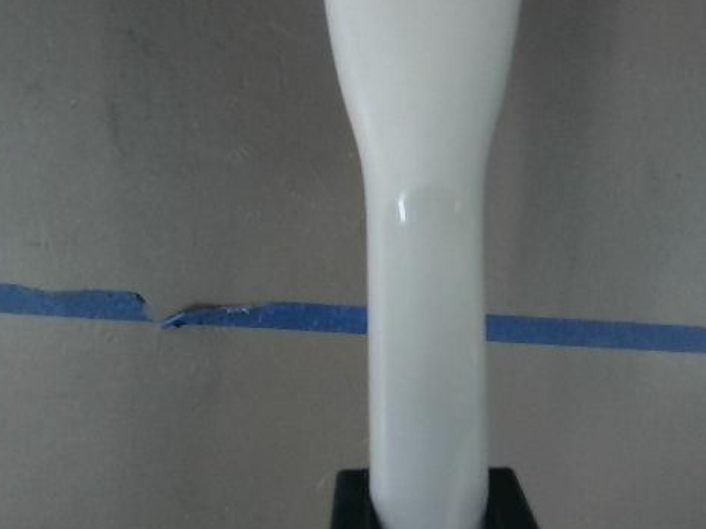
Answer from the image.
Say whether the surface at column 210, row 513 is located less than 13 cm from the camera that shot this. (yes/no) no
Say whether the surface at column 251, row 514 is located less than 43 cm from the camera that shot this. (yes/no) yes
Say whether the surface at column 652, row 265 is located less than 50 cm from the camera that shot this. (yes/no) yes
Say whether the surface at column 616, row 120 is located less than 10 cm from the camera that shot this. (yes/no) no
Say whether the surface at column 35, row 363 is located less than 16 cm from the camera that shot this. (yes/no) no
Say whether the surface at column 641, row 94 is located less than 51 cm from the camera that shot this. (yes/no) yes
